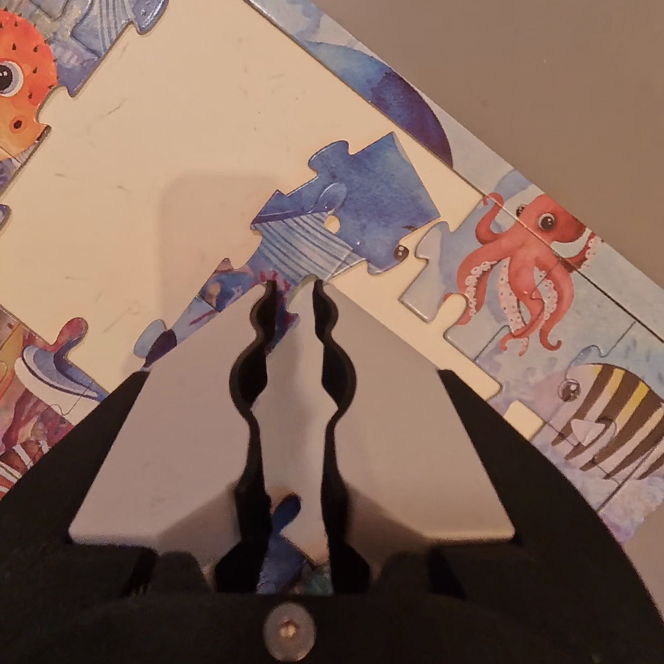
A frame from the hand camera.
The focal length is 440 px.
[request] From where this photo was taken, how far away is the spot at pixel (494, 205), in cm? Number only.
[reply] 16.0
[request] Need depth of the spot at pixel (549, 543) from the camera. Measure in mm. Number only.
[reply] 66
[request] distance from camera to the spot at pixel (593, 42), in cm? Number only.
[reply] 15.8
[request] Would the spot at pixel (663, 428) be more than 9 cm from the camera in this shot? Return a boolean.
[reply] true
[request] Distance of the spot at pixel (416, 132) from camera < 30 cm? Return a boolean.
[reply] true
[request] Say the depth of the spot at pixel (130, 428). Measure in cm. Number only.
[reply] 7.7
